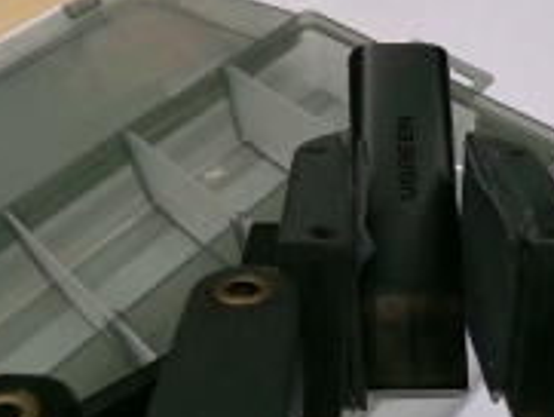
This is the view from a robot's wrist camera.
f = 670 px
**what depth is the small black adapter at (408, 222) at
(in mm) Digits only.**
96

**How far apart, point to point, are the small black adapter at (408, 222) and the spot at pixel (123, 286) (mm)? Digits only.**
178

**From where the camera is, is the spot at pixel (123, 286) the more distant one compared to the spot at pixel (298, 200)?**
yes

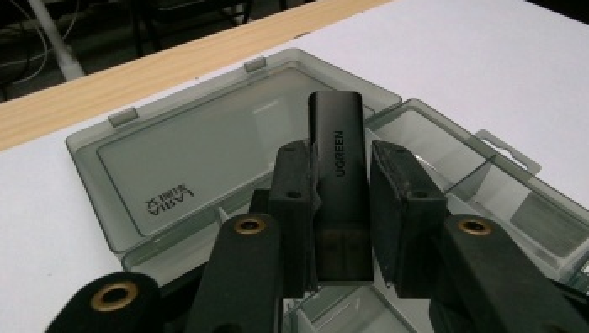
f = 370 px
**what depth is the spot at pixel (53, 41) at
(in mm) Digits only.**
1333

**How far apart, point to point, are the small black UGREEN adapter at (337, 163) and the spot at pixel (211, 145) (mm)? Digits only.**
178

**From where the camera is, is the spot at pixel (14, 81) the more distant one compared to the small black UGREEN adapter at (337, 163)?**
yes

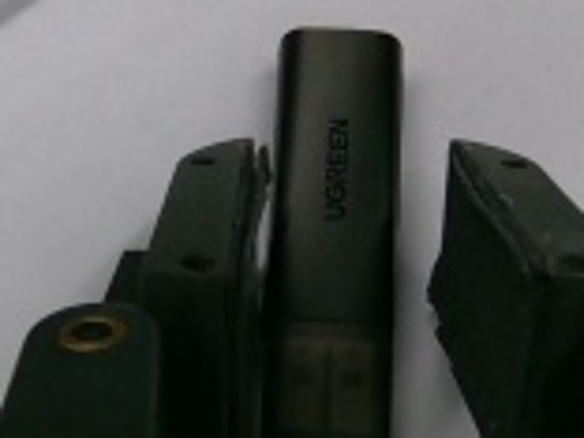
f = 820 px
**what depth is the small black adapter at (338, 226) at
(in mm) Digits only.**
99

**How far apart, point to point, are the spot at pixel (439, 353) and the small black adapter at (338, 226) (mm)? Digits only.**
24

**From where the camera is, is the spot at pixel (570, 192) the more distant one compared to the spot at pixel (211, 256)?**
yes

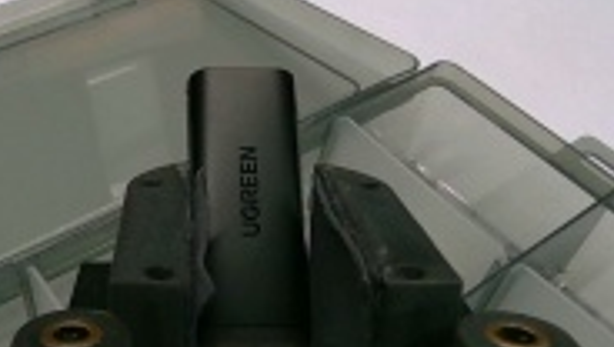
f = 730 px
**what depth is the black adapter at (248, 218) at
(in mm) Digits only.**
99

**How far apart, point to point, are the spot at pixel (462, 58) and the black adapter at (248, 218) (mm)? Digits only.**
230

**From where the camera is, is the spot at pixel (478, 238) the more distant one compared to the spot at pixel (51, 21)?**
no

